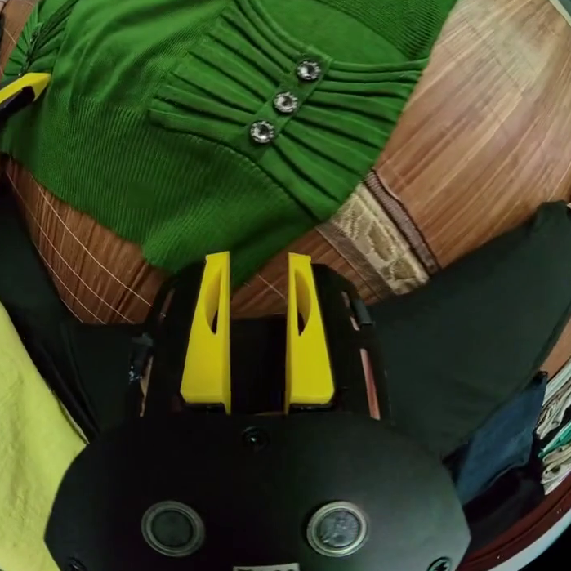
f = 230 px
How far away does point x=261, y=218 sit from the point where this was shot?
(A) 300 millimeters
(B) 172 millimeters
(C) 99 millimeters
B
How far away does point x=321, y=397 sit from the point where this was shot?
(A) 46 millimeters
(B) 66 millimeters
B
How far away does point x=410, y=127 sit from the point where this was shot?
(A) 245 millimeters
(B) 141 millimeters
B
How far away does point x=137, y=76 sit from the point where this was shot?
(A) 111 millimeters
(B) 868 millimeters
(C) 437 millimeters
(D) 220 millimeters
A
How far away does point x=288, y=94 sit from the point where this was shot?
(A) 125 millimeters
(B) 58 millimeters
A
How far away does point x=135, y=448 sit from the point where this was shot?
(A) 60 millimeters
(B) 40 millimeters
B
